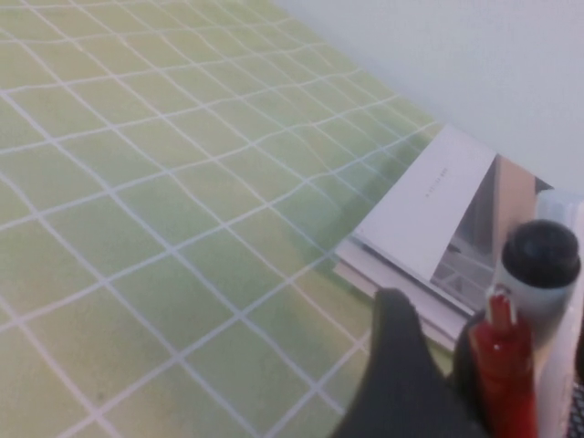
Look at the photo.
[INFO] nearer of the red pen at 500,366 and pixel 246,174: the red pen at 500,366
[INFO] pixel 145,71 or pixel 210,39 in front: pixel 145,71
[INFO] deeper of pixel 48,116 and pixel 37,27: pixel 37,27
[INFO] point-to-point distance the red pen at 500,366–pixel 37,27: 14.9in
